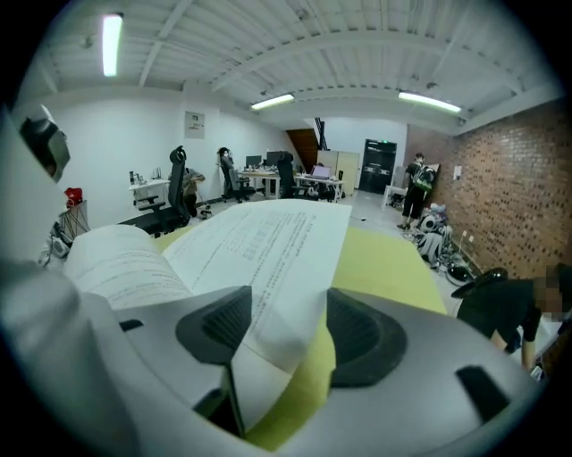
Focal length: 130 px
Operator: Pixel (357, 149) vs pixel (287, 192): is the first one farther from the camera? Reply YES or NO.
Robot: YES
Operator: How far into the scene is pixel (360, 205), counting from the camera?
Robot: I'd estimate 3.87 m.
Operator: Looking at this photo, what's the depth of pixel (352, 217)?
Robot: Estimated at 2.82 m.
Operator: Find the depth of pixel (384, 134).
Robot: Its depth is about 5.76 m.
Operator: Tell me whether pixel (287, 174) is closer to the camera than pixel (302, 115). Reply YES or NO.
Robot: YES
